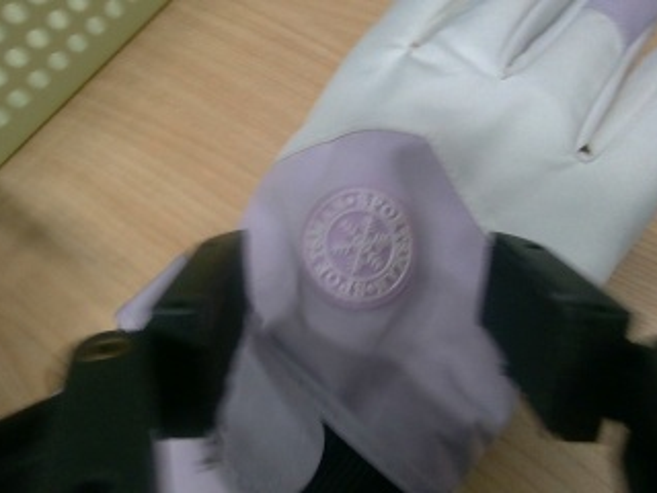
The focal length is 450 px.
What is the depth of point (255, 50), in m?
0.254
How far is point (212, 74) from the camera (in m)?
0.252
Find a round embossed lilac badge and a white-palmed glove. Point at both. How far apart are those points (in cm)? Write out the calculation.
Round embossed lilac badge: at (356, 247), depth ≈ 10.9 cm
White-palmed glove: at (487, 128), depth ≈ 11.7 cm
Difference across the image ≈ 4.7 cm
Depth difference = 11.7 − 10.9 = 0.8 cm
Distance = √(difference across the image² + depth difference²) = √(4.7² + 0.8²) = 4.8 cm
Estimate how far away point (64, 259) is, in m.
0.219
